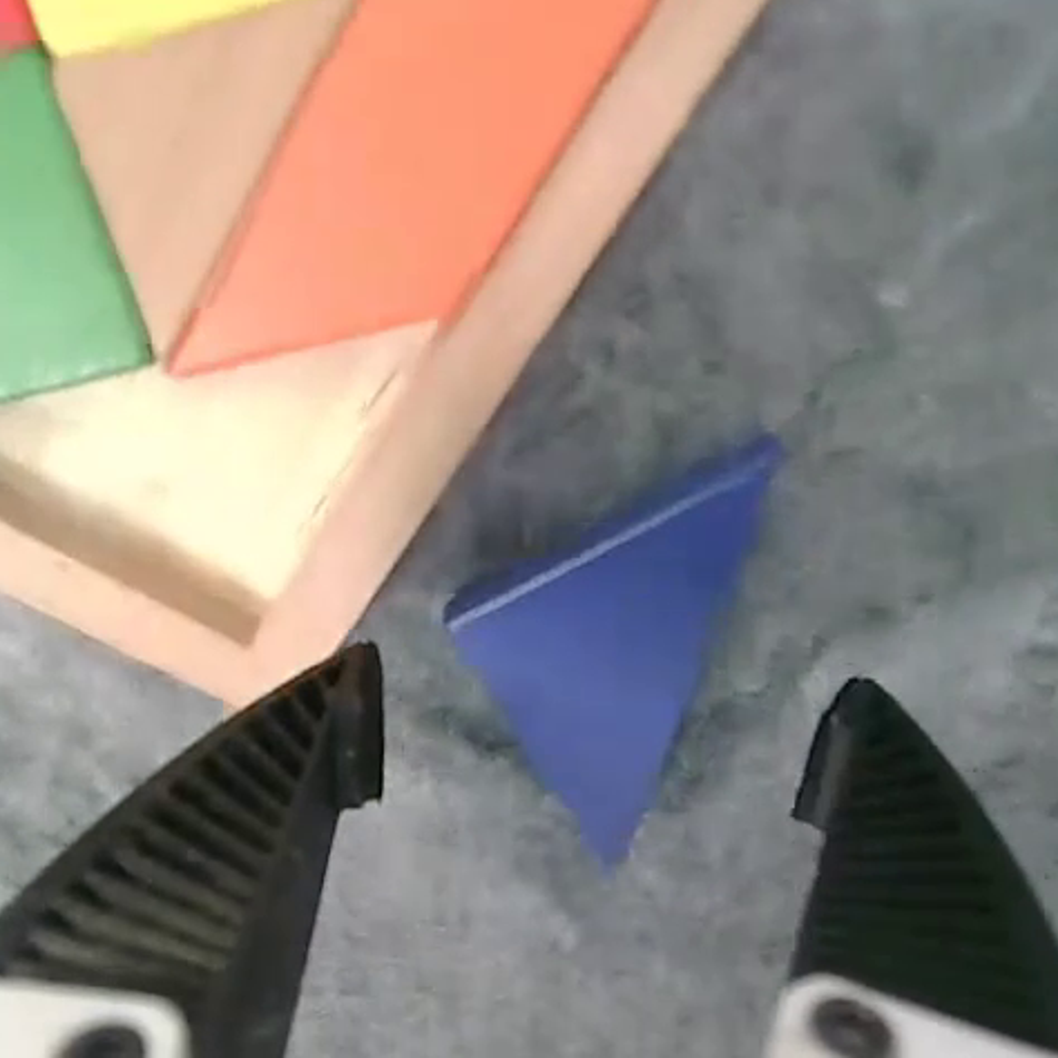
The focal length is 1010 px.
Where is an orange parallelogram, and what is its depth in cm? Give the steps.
Location: (396, 168)
Edge pixels: (298, 105), (505, 237)
Apparent size = √((505 - 298)² + (237 - 105)²) = 246 px
Real size ≈ 2.8 cm
Depth = focal length · real size / apparent size = 1010 · 2.8 / 246 = 11.5 cm
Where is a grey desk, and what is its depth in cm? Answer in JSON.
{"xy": [974, 322], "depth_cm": 13.1}
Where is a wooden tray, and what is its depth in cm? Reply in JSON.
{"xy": [572, 210], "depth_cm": 11.5}
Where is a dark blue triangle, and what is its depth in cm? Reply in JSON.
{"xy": [617, 623], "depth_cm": 14.0}
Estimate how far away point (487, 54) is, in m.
0.11
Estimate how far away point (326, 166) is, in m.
0.12
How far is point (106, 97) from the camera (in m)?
0.11
